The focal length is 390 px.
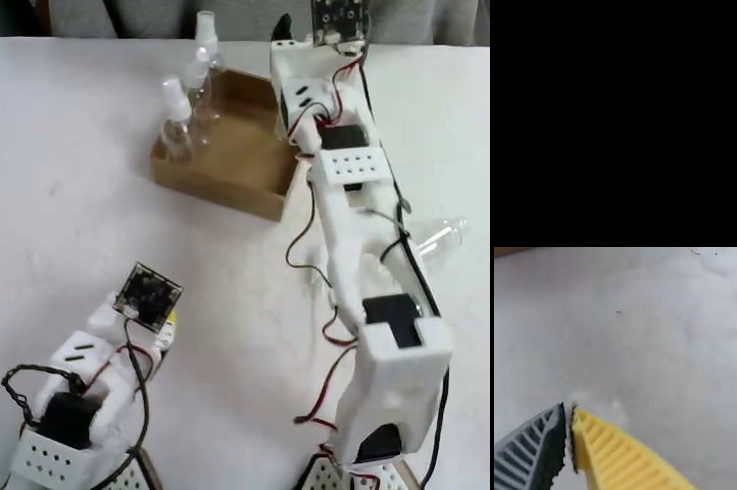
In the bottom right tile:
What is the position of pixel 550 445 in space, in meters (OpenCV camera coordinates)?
(-0.019, 0.023, 0.117)

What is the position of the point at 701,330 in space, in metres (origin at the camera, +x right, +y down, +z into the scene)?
(0.046, -0.020, 0.212)

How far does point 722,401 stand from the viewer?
0.631 ft

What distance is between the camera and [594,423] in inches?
5.07

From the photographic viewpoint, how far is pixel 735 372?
0.198 metres

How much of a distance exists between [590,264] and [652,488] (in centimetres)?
18.5

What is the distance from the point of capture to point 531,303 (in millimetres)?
248

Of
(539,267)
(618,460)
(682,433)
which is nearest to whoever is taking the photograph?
(618,460)

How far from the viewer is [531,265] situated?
26.2 cm

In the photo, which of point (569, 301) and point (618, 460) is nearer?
point (618, 460)

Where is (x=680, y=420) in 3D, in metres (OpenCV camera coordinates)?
(0.031, 0.025, 0.192)

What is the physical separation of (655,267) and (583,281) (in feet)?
0.150

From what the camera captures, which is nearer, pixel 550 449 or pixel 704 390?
pixel 550 449

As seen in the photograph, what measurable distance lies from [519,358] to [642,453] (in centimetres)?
13.8

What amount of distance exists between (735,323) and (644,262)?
0.071 meters

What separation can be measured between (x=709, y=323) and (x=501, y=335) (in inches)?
4.92

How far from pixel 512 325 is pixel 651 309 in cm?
8.7

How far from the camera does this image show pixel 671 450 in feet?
0.607

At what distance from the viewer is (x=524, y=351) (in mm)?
232

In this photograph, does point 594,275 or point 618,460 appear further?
point 594,275

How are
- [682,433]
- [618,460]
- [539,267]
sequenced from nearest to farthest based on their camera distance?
[618,460] → [682,433] → [539,267]

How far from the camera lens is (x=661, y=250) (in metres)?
0.245

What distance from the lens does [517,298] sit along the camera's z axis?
252 millimetres
